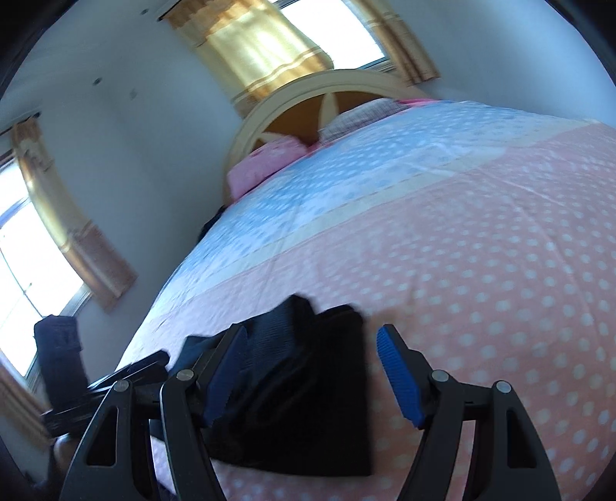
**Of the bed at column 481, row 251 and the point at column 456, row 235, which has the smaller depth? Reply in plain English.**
The bed at column 481, row 251 is closest.

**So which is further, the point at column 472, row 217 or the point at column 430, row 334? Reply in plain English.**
It's the point at column 472, row 217.

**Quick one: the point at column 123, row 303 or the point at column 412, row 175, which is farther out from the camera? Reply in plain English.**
The point at column 123, row 303, I'd say.

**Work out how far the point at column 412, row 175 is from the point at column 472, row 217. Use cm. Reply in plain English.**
That's roughly 21.6cm.

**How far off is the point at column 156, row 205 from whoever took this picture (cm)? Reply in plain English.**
Approximately 174.0cm.

